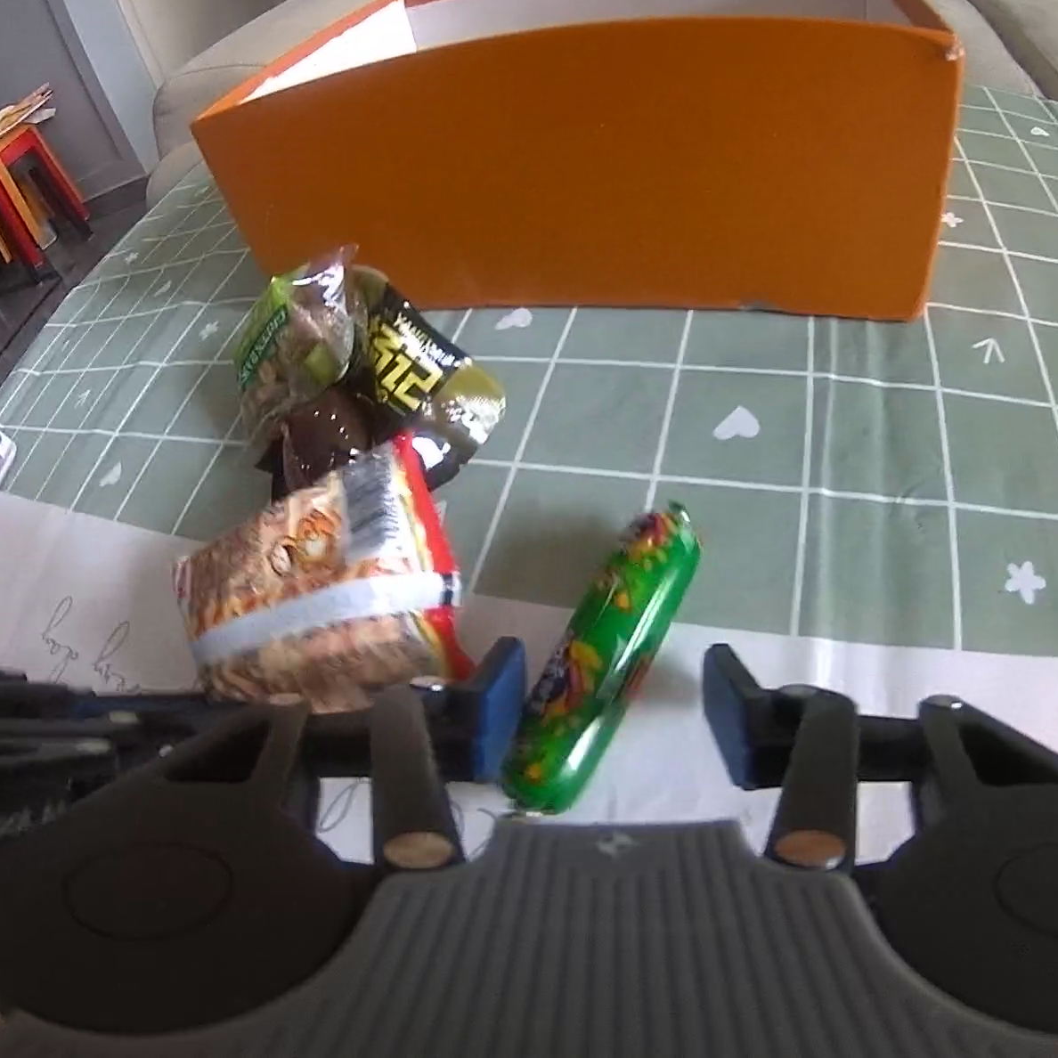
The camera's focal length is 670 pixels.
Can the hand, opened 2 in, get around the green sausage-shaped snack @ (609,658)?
yes

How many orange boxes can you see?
Just one

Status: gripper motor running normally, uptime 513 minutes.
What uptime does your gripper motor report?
513 minutes

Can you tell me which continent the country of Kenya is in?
Kenya is in Africa.

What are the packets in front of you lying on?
A green and white patterned cloth

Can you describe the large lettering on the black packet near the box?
The black packet has large, bold yellow lettering on it.

